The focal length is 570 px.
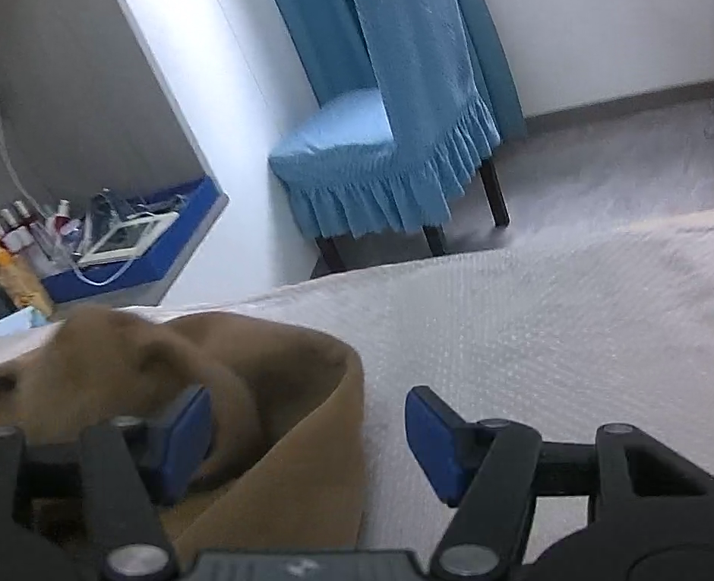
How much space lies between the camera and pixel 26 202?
4.025 ft

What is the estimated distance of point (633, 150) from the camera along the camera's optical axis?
1.81 meters

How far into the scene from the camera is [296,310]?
47.7 cm

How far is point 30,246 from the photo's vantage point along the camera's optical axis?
3.559 ft

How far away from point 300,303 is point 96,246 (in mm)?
773

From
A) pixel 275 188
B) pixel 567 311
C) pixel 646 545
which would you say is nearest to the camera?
pixel 646 545

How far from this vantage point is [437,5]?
1249 mm

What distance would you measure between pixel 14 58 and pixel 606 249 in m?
1.33

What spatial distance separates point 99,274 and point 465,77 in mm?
1032

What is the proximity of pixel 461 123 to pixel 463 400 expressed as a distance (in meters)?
1.20

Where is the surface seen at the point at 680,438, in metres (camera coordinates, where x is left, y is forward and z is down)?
(-0.168, 0.252, 0.075)

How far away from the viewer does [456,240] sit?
1712mm

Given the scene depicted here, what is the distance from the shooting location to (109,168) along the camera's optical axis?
1.26 metres

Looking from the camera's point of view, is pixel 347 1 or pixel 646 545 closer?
pixel 646 545

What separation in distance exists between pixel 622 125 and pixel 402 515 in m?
2.11

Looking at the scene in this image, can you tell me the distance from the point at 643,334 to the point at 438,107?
42.75 inches

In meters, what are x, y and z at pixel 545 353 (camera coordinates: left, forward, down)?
(-0.117, 0.337, 0.039)

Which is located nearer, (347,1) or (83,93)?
(83,93)

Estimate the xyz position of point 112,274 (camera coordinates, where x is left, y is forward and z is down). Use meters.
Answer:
(0.459, 0.999, -0.030)

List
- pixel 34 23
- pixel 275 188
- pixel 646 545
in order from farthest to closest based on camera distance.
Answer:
pixel 275 188 → pixel 34 23 → pixel 646 545

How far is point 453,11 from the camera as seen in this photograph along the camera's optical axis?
1.32 meters

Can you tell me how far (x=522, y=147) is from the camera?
2.07 m

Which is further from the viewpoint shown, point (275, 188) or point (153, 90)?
point (275, 188)
